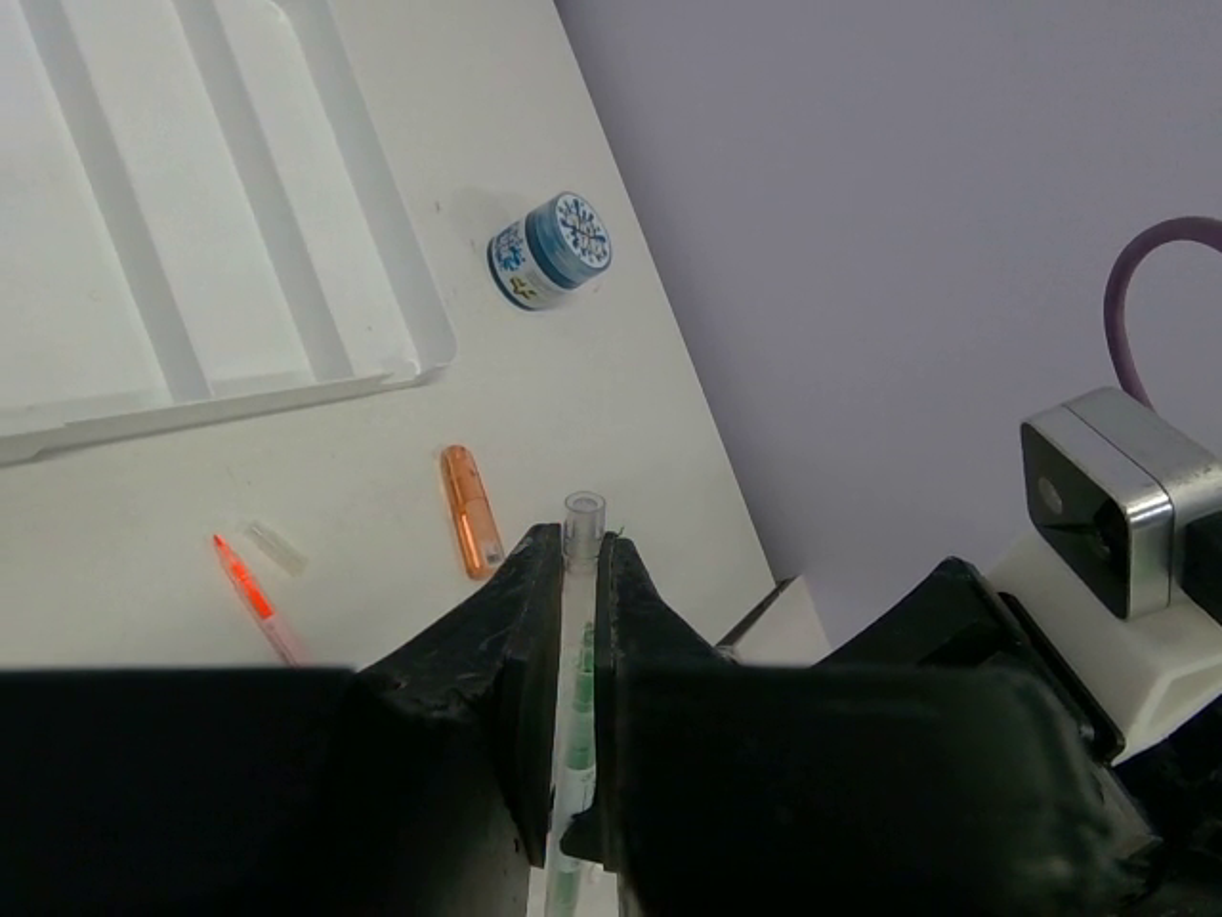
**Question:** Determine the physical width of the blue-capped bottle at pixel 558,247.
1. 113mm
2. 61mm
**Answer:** 2

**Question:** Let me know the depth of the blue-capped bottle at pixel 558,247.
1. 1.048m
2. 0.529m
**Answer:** 2

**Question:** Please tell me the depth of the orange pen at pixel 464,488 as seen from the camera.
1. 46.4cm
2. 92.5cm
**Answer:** 1

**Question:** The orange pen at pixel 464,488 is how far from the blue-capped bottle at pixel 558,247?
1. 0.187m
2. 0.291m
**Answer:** 1

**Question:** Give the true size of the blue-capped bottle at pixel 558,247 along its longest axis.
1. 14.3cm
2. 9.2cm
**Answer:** 2

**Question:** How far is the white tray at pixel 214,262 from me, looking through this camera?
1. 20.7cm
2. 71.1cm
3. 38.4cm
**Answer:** 3

